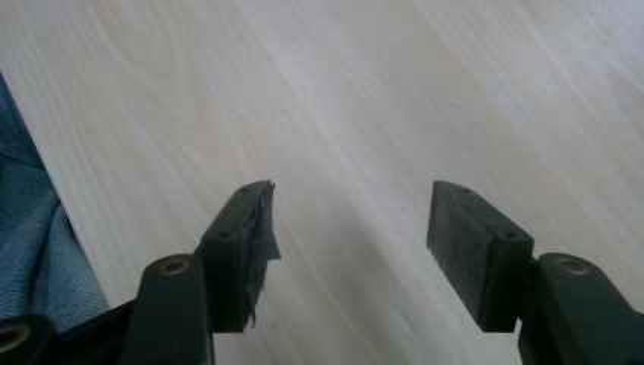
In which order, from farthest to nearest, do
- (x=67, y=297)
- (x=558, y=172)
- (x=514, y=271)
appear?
(x=558, y=172) > (x=67, y=297) > (x=514, y=271)

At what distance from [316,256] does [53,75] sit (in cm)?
14.7

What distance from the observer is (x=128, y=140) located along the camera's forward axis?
0.148 m

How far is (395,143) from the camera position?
0.509 feet

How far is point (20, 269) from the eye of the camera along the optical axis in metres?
0.136

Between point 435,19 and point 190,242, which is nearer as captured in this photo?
point 190,242

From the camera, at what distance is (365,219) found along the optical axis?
5.78 inches

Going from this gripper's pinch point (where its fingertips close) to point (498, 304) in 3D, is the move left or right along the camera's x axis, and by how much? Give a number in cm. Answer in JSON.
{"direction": "right", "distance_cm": 3.0}

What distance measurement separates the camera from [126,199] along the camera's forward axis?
142mm

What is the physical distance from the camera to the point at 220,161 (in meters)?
0.148

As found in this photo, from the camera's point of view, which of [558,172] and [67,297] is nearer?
[67,297]

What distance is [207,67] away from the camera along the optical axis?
0.157 m

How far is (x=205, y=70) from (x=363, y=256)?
113 mm

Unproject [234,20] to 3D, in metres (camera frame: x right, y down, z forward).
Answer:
(-0.043, -0.080, 0.163)

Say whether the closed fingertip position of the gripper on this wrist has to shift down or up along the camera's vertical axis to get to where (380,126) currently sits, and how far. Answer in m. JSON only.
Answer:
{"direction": "up", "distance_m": 0.033}

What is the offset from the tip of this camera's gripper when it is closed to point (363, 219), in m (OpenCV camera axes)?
(0.010, 0.010, 0.034)

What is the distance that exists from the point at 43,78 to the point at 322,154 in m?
0.134

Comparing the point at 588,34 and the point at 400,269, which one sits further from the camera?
the point at 588,34

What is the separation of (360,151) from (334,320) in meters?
0.074

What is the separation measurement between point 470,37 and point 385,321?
14.6cm

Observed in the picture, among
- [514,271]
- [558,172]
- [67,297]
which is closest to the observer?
[514,271]

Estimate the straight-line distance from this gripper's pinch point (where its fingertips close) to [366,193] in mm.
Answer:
39

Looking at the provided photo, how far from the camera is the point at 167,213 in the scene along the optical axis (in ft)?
0.466

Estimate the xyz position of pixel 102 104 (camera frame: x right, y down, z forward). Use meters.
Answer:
(-0.100, -0.036, 0.150)

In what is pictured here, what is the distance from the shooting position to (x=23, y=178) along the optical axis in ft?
0.486

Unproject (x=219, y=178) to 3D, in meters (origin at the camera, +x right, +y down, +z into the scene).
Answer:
(-0.045, -0.002, 0.147)

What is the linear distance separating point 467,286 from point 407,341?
0.230 ft
